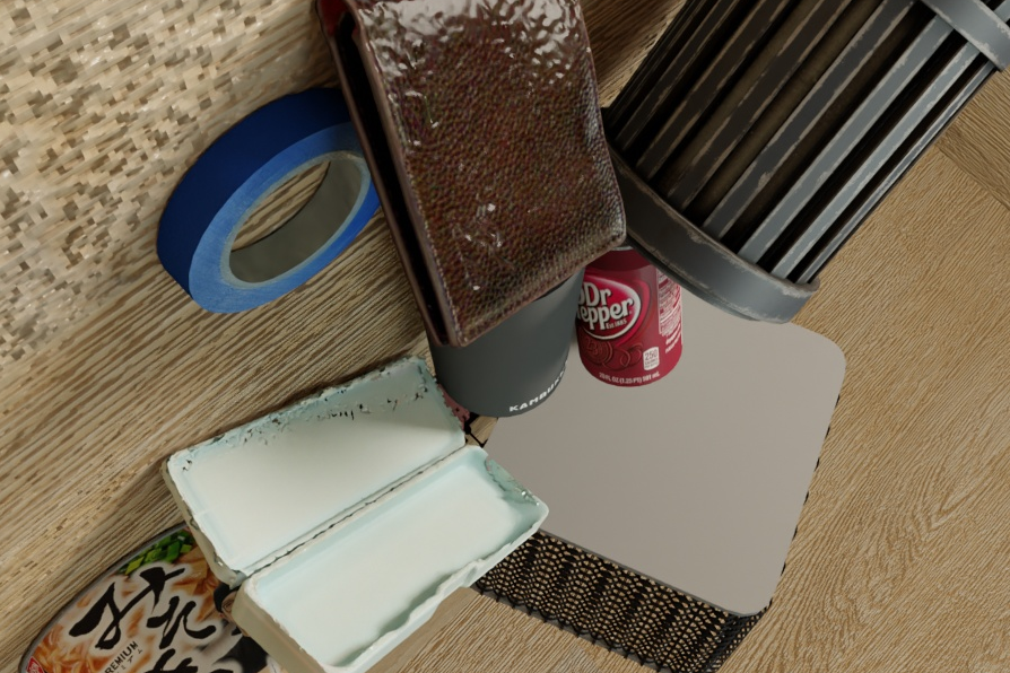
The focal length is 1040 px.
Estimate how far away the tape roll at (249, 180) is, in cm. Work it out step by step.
Edge pixels: (168, 274), (357, 133)
Real size ≈ 8.3 cm
Size in pixels = √((357 − 168)² + (274 − 133)²) = 236 px
Distance = focal length × real size / size in pixels = 1040 × 8.3 / 236 = 36.6 cm
